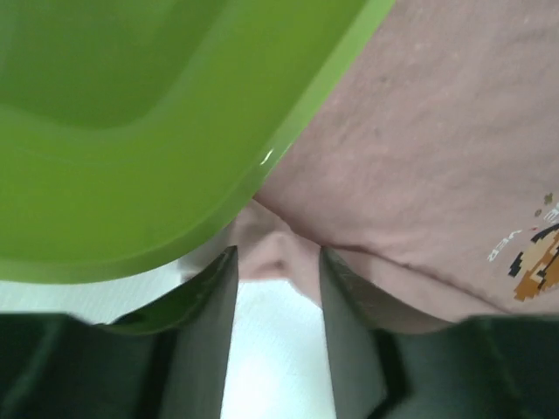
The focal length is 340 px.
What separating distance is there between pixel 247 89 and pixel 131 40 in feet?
0.193

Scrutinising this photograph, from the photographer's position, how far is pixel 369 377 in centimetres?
6.1

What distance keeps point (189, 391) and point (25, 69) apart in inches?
5.60

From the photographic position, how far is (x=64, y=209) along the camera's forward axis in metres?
0.115

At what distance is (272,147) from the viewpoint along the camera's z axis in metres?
0.109

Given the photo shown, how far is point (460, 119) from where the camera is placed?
22.9cm

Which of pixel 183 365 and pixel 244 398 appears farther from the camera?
pixel 244 398

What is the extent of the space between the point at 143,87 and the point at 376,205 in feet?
0.531

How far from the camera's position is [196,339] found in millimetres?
71

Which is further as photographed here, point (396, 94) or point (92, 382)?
point (396, 94)

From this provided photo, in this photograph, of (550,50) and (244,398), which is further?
(244,398)

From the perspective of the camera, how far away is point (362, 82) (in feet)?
0.627

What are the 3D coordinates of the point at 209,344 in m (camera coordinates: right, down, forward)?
(-0.017, 0.033, 0.083)

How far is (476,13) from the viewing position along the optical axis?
198 mm

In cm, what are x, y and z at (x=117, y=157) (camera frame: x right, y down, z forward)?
(-7.1, -2.3, 14.9)

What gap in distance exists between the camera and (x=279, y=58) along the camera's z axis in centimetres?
12.3

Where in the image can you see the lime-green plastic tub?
(132, 175)

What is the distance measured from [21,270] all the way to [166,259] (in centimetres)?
3.9
